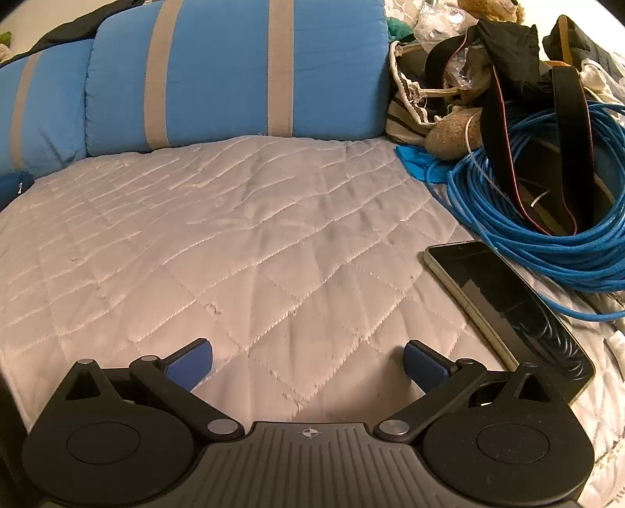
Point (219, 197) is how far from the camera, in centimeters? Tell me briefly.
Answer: The distance between the lens and point (219, 197) is 28.8 centimeters.
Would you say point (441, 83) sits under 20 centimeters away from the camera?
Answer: no
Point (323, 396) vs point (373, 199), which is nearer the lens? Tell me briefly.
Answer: From the camera's viewpoint, the closer of point (323, 396) and point (373, 199) is point (323, 396).
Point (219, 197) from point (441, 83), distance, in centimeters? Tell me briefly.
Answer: The vector from point (219, 197) to point (441, 83) has a length of 38.2 centimeters.
